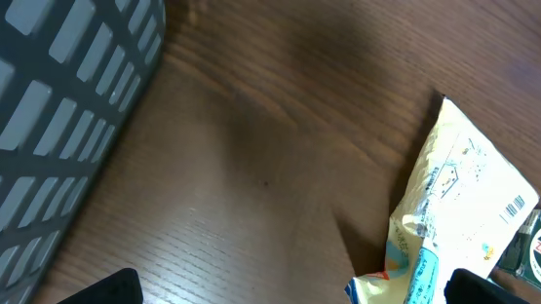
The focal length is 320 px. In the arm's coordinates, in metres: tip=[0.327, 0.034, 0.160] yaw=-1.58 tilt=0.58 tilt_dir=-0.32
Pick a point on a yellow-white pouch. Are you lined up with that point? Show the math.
Yellow-white pouch: at (469, 201)
Where the gripper would land: (249, 234)
Offset right in the picture ~ 0.169 m
Offset up in the picture ~ 0.029 m
Picture right, in the arm's axes = (cos(yaw), sin(yaw)) = (cos(-1.58), sin(-1.58)) = (-0.009, -1.000)
Picture up, in the arm's axes = (-sin(yaw), cos(yaw)) = (1.000, -0.009)
Move = offset right * picture right + offset up * picture up = 0.169 * (-0.009, -1.000) + 0.029 * (1.000, -0.009) = (0.027, -0.169) m
New position = tip + move = (0.327, 0.034) + (0.027, -0.169) = (0.354, -0.135) m
Distance to move = sqrt(0.027**2 + (-0.169)**2) = 0.171 m
Lined up (within 0.02 m)? 0.171 >= 0.02, so no
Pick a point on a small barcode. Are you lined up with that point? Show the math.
Small barcode: at (517, 205)
Where the gripper would land: (249, 234)
Offset right in the picture ~ 0.221 m
Offset up in the picture ~ 0.026 m
Picture right, in the arm's axes = (cos(yaw), sin(yaw)) = (cos(-1.58), sin(-1.58)) = (-0.009, -1.000)
Picture up, in the arm's axes = (-sin(yaw), cos(yaw)) = (1.000, -0.009)
Move = offset right * picture right + offset up * picture up = 0.221 * (-0.009, -1.000) + 0.026 * (1.000, -0.009) = (0.024, -0.221) m
New position = tip + move = (0.327, 0.034) + (0.024, -0.221) = (0.351, -0.187) m
Distance to move = sqrt(0.024**2 + (-0.221)**2) = 0.222 m
Lined up (within 0.02 m)? 0.222 >= 0.02, so no
